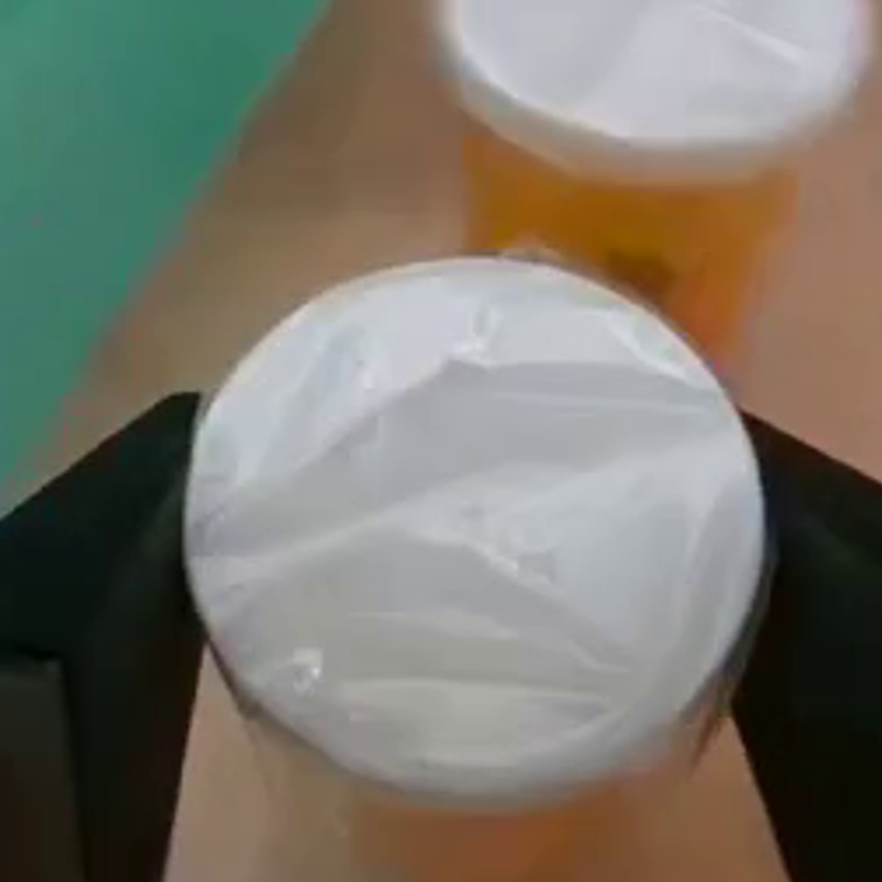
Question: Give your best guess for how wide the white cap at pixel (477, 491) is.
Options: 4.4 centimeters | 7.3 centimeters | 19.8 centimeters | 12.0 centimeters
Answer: 4.4 centimeters

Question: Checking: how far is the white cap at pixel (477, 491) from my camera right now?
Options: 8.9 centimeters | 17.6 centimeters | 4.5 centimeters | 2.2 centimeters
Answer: 8.9 centimeters

